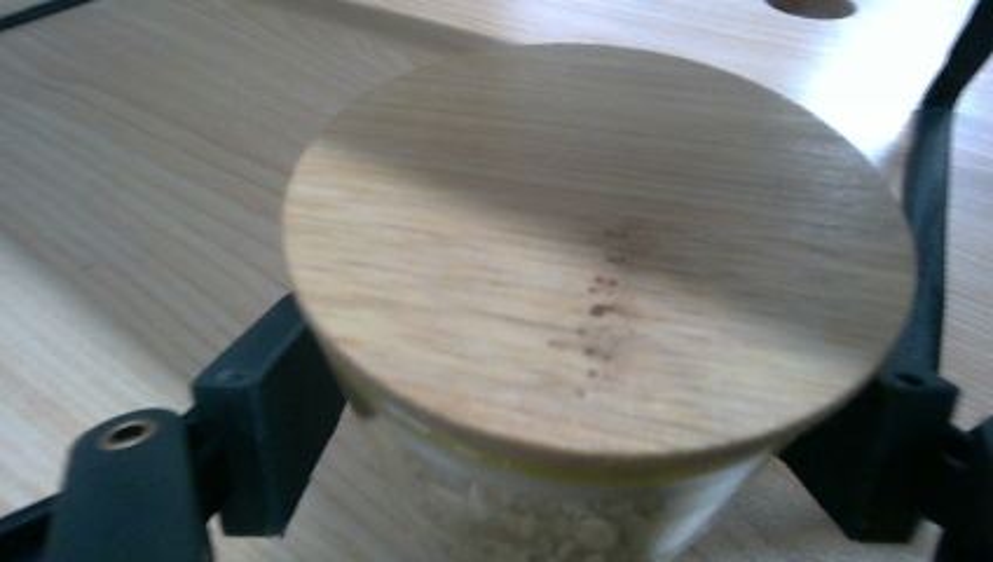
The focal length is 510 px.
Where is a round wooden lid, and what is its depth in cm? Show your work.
Location: (598, 242)
Edges: (289, 257), (912, 257)
Span in the image = 912 - 289 = 623 px
True span ≈ 5.5 cm
Distance = focal length · true span / span in the image = 510 · 5.5 / 623 = 4.5 cm
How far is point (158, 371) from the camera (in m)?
0.138
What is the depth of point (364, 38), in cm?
27.4
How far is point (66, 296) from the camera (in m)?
0.156
